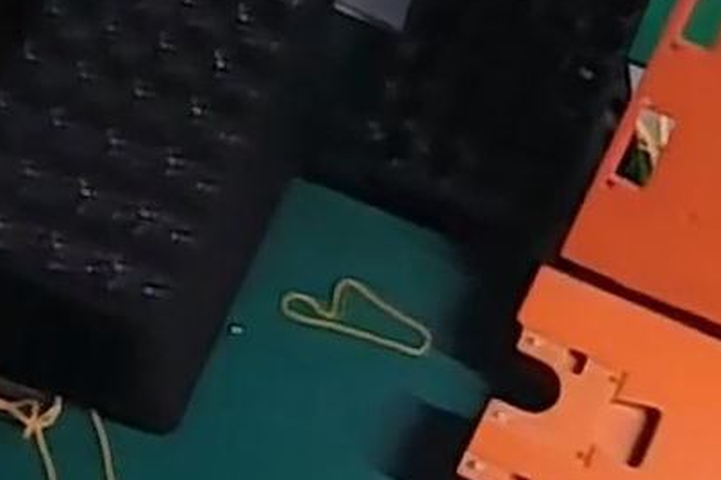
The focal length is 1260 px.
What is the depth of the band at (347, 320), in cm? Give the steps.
Edge pixels: (281, 296), (434, 339)
Real size ≈ 7.2 cm
Size in the image = √((434 − 281)² + (339 − 296)²) = 159 px
Depth = focal length × real size / size in the image = 1260 × 7.2 / 159 = 57.1 cm
